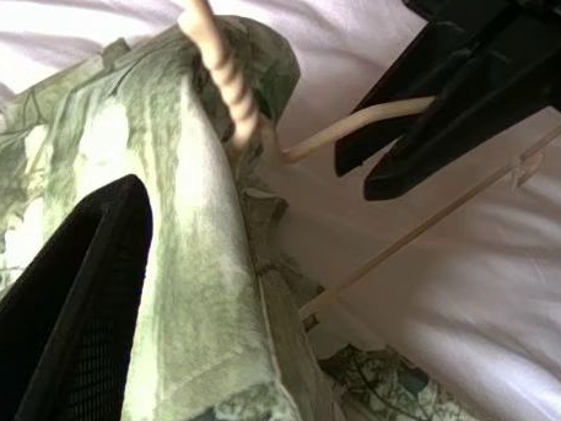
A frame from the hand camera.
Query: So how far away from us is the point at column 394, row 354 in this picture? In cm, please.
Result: Around 43.9cm.
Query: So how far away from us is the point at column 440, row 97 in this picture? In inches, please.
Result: Close to 9.9in.
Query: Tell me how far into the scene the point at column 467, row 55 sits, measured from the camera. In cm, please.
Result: The depth is 25.6cm.
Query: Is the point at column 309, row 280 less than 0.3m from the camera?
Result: No
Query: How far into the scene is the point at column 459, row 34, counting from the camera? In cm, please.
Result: I'd say 25.9cm.
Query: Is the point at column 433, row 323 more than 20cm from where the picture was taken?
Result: Yes
